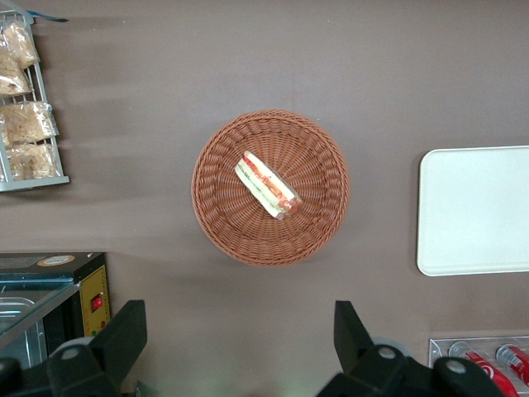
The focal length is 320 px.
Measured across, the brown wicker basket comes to 27.4 cm.
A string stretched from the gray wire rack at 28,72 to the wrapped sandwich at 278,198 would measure 48.5 cm.
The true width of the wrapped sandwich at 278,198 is 5.4 cm.
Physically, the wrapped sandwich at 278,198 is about 13.3 cm in length.
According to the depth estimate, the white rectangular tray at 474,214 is 63.7 cm from the camera.
